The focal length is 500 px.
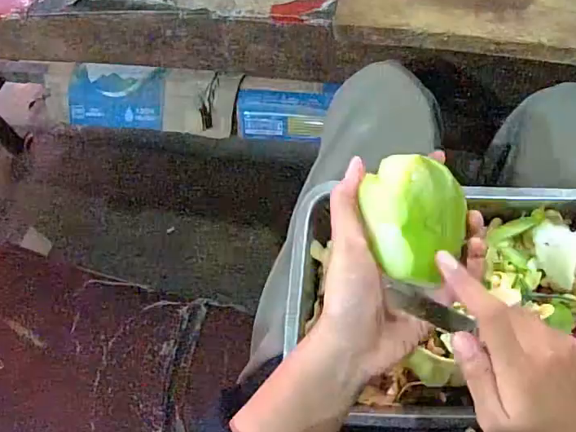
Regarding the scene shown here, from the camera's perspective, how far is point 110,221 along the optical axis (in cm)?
121.2

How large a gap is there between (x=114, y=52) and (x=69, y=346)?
47.4 centimetres

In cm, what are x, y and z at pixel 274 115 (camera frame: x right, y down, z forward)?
(-3.1, -21.2, 105.4)

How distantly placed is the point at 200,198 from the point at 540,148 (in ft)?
2.582

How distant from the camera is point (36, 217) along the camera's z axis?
1.368 metres

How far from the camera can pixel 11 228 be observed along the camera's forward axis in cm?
138.9

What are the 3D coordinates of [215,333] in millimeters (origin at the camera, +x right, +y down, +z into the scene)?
(-104, 160, 677)

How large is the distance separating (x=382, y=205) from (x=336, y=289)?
0.060 m

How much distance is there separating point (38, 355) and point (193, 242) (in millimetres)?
457

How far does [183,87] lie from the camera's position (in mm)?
1097

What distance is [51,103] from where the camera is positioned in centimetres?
130.2

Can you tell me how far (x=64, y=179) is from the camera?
133.3cm

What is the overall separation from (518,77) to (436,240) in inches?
15.53

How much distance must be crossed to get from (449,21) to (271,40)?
268 millimetres

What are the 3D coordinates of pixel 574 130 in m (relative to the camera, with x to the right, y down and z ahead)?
(0.294, -0.086, 0.453)

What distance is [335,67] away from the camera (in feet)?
2.254

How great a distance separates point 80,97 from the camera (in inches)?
48.45

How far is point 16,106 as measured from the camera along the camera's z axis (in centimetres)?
151.9
